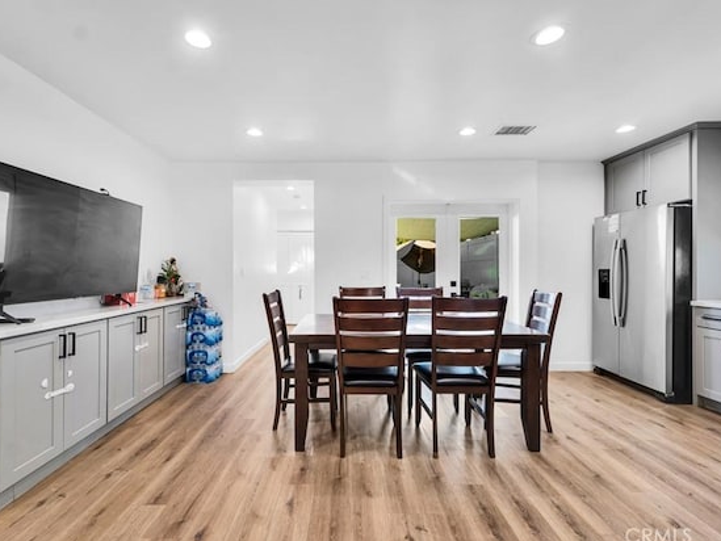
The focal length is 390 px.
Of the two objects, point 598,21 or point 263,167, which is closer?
point 598,21

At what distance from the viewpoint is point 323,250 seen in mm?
4715

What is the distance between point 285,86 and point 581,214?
3.86 metres

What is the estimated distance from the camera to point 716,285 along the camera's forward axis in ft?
12.3

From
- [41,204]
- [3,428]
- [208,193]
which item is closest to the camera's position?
[3,428]

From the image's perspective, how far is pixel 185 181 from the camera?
182 inches

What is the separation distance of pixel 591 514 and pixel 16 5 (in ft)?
12.8

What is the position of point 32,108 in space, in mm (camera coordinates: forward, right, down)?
(2544, -2267, -1119)

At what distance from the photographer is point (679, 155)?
390 cm

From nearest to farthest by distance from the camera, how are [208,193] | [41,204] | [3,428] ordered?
[3,428] < [41,204] < [208,193]

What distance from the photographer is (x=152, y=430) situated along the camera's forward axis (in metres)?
2.94

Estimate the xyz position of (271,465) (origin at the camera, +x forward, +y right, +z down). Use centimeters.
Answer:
(244, -57, 124)

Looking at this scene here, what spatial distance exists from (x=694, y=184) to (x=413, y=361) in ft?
10.3

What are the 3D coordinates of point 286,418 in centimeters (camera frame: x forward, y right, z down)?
(325, -63, 125)

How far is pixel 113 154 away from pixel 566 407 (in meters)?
4.72

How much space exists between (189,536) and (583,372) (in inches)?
180

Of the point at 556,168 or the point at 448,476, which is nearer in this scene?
the point at 448,476

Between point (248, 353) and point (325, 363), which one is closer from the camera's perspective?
point (325, 363)

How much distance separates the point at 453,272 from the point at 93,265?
385 centimetres

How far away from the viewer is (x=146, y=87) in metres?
2.73

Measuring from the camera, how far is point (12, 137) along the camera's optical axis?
2386 millimetres

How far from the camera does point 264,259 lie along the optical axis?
6593mm

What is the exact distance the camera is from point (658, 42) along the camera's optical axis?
7.69 feet
